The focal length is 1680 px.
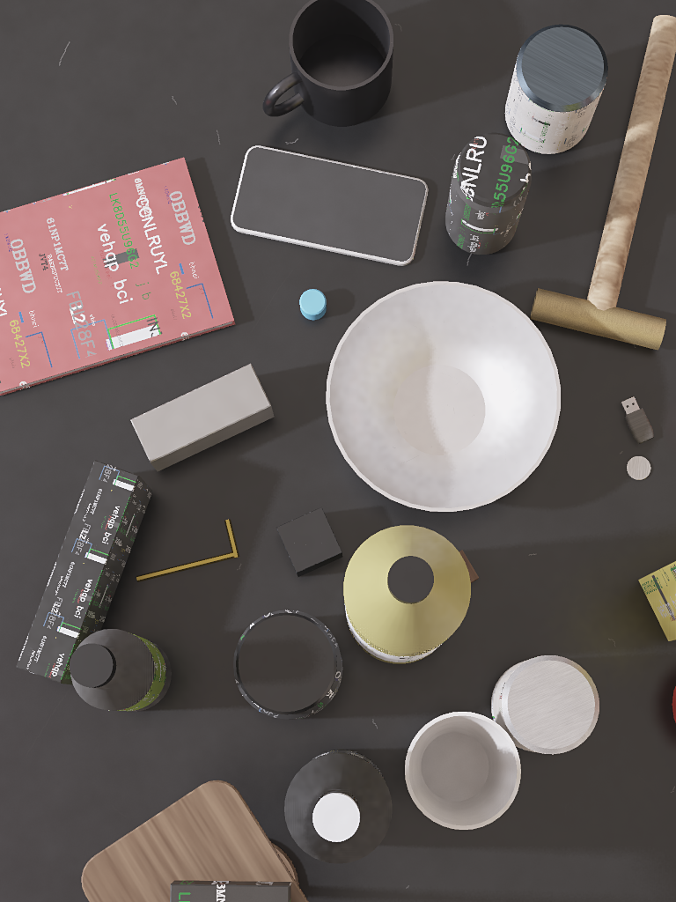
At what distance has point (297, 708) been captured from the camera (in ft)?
4.10

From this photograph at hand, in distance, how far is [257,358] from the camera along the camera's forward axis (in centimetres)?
142.2

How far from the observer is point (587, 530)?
4.578 feet

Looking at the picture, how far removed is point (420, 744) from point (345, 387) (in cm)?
29.6

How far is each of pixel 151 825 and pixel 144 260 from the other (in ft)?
1.76

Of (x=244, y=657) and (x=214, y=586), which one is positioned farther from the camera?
(x=214, y=586)

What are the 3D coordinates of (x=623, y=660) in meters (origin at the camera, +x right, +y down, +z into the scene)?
(0.235, 0.172, 1.378)

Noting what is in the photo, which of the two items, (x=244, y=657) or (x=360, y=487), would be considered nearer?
(x=244, y=657)

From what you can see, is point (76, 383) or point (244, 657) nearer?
point (244, 657)

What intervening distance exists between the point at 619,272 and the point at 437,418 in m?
0.20

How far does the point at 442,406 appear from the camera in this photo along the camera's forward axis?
140.9 cm

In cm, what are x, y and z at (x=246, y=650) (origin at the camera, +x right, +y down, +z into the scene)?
(-6.9, 14.9, 125.6)

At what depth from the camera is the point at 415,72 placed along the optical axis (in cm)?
146.1

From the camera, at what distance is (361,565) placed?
1.14 meters

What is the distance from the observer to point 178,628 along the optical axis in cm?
138.6

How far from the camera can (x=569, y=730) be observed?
126.1 cm

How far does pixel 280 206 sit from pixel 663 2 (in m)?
0.38

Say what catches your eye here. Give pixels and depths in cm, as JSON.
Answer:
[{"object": "jar", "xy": [288, 665], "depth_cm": 125.4}, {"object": "mug", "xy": [337, 59], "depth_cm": 145.9}]
